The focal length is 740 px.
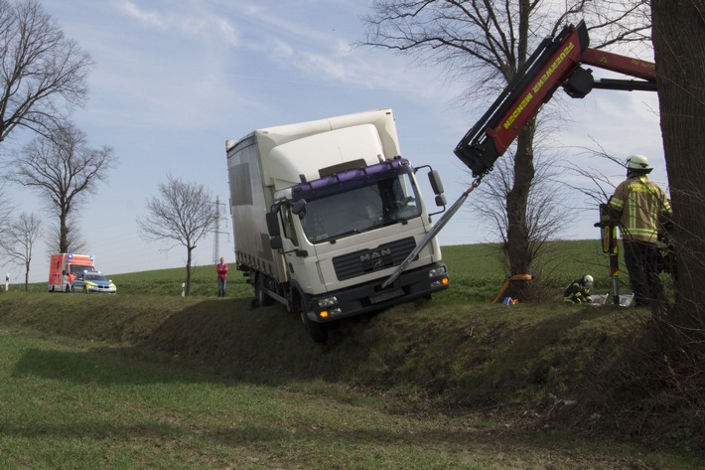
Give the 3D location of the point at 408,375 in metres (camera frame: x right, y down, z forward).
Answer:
(0.83, 2.06, 10.93)

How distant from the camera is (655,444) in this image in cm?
665

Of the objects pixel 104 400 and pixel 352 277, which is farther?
pixel 352 277

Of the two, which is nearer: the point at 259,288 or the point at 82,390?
the point at 82,390

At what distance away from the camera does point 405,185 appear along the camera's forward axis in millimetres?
12312

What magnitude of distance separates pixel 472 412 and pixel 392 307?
4.20 meters

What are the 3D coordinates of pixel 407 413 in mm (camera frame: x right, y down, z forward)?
(703, 2280, 9461)

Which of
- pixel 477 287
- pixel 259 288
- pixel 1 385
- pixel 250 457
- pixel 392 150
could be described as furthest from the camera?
pixel 477 287

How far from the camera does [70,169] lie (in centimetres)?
5362

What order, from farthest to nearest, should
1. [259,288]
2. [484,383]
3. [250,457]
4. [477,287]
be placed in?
[477,287] → [259,288] → [484,383] → [250,457]

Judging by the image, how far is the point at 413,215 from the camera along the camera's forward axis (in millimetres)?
12195

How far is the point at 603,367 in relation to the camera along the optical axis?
7.95 m

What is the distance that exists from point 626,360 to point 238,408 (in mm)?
4727

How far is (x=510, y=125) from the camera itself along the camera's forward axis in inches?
443

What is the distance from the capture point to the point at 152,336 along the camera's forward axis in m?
19.5

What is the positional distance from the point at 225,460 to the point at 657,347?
4287 mm

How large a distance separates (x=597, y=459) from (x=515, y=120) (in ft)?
19.7

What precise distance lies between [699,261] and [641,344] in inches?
40.3

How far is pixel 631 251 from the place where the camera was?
811cm

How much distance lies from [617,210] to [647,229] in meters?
0.42

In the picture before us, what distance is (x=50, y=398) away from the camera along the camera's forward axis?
33.0ft

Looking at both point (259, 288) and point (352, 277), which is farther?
point (259, 288)

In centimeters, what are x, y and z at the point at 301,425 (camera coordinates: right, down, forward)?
(-58, 216, 841)
